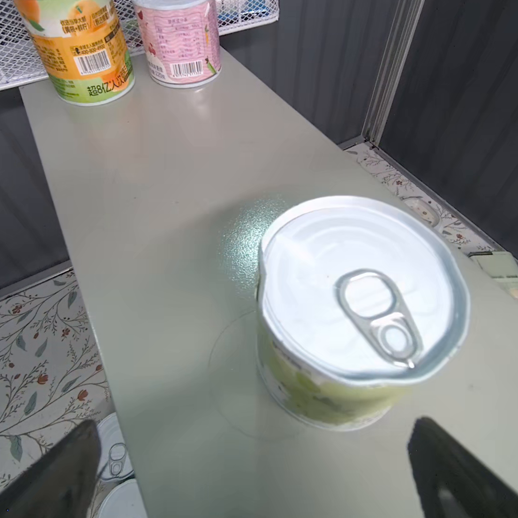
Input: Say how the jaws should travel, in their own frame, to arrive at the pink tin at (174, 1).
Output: left 6.4 cm, up 14.8 cm, forward 27.1 cm
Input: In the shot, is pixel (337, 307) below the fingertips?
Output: nope
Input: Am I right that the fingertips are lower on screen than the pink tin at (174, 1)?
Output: yep
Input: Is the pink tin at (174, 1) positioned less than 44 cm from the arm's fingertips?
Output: yep
